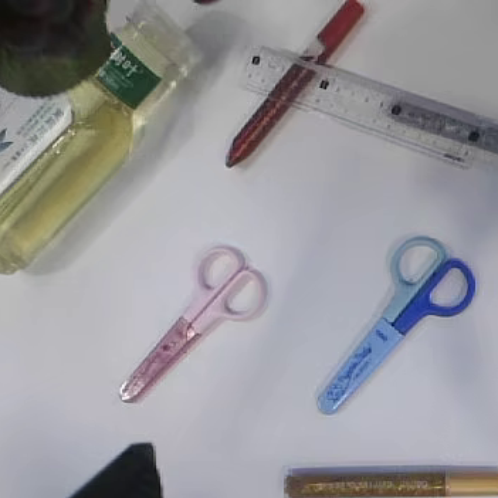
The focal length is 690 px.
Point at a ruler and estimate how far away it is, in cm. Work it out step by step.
Pixel: (437, 128)
Opposite edges: (415, 148), (431, 99)
Apparent span = sqrt((431 - 415)^2 + (148 - 99)^2) = 52 px
Physical span ≈ 3.0 cm
Distance from the camera = focal length * physical span / apparent span = 690 * 3.0 / 52 = 39.8 cm
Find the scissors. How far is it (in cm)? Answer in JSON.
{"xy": [412, 304], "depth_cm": 41.5}
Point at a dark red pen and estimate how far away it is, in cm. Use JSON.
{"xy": [298, 77], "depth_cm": 44.2}
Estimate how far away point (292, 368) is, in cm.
43.8
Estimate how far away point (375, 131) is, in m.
0.433
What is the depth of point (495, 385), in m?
0.401
